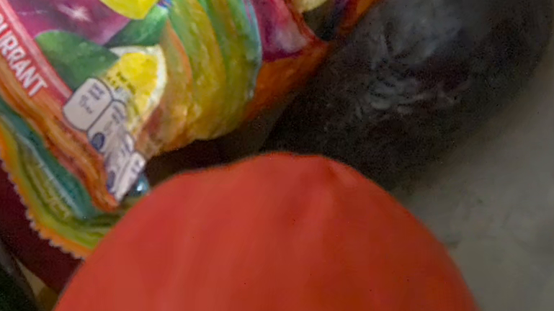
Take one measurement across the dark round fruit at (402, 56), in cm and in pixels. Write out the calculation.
True span ~ 3.9 cm
Opposite edges: (361, 18), (478, 128)
Span in pixels = sqrt((478 - 361)**2 + (128 - 18)**2) = 161 px
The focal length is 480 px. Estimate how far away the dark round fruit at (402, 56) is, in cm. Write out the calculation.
Distance from the camera = focal length * true span / span in pixels = 480 * 3.9 / 161 = 11.6 cm
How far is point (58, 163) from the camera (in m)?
0.121
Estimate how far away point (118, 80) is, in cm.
11.6
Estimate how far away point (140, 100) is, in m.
0.114
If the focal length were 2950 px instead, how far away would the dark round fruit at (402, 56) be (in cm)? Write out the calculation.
Distance from the camera = focal length * true span / span in pixels = 2950 * 3.9 / 161 = 71.5 cm
